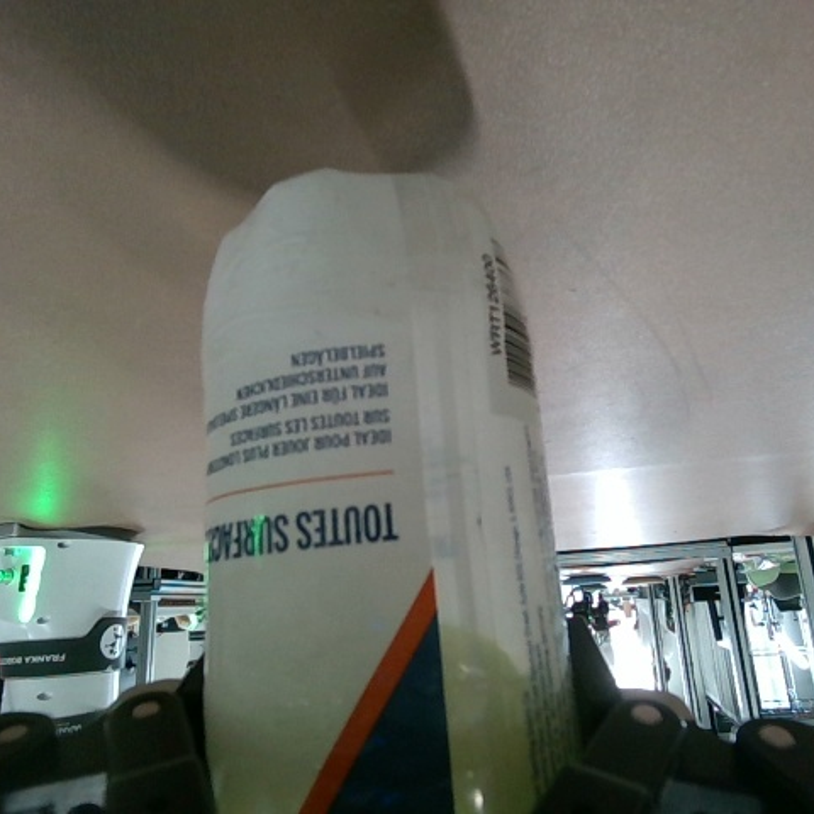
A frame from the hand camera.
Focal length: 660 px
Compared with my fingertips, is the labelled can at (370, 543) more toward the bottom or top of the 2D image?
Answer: top
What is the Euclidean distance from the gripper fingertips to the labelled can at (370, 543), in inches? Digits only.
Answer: 2.7
